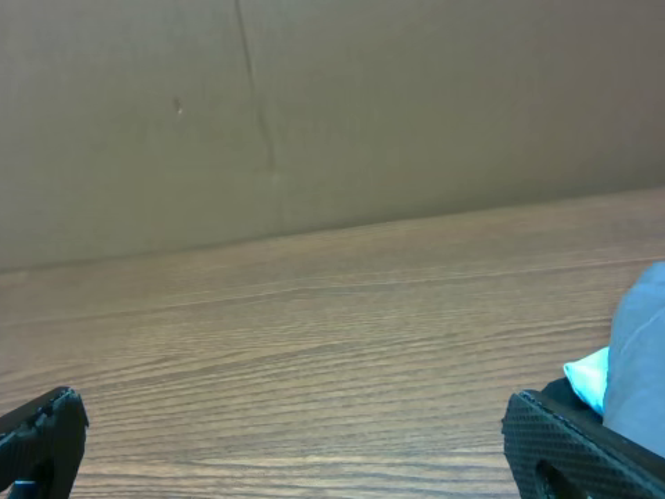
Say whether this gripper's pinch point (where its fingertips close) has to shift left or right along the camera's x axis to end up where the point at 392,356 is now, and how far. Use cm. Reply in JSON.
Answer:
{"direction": "right", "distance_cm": 5.9}

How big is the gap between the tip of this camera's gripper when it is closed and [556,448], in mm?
49

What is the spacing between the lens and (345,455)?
0.996 feet

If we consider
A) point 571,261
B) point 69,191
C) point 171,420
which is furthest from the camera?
point 69,191

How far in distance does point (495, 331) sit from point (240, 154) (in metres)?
0.378

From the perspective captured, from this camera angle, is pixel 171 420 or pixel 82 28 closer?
pixel 171 420

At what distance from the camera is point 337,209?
24.84 inches

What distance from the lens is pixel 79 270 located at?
2.155ft

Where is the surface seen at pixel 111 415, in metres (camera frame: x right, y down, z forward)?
(-0.189, 0.142, 0.368)

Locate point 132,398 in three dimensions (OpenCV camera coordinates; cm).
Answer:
(-17.7, 13.2, 38.2)

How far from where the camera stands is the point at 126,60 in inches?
20.62

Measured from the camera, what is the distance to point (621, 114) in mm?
573

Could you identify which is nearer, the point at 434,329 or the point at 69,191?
the point at 434,329

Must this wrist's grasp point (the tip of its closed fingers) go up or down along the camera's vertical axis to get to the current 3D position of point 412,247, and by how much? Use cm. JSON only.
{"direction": "up", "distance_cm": 3.7}

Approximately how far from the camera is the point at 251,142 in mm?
578

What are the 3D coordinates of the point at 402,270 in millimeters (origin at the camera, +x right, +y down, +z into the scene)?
(77, 24, 510)

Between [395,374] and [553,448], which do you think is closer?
[553,448]

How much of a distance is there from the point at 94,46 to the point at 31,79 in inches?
4.05

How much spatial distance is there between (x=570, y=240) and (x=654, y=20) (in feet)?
0.864

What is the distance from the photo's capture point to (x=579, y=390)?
11.92 inches

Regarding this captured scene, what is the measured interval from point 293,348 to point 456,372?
14.4cm

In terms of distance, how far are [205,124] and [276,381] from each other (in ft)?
1.152

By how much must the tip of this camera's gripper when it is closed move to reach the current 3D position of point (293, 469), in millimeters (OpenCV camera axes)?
(-18, 112, 204)

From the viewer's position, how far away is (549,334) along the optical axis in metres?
0.383

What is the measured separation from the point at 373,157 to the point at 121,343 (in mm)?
378

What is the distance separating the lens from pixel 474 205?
2.064 ft

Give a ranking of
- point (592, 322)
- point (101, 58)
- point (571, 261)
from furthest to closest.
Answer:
point (101, 58)
point (571, 261)
point (592, 322)
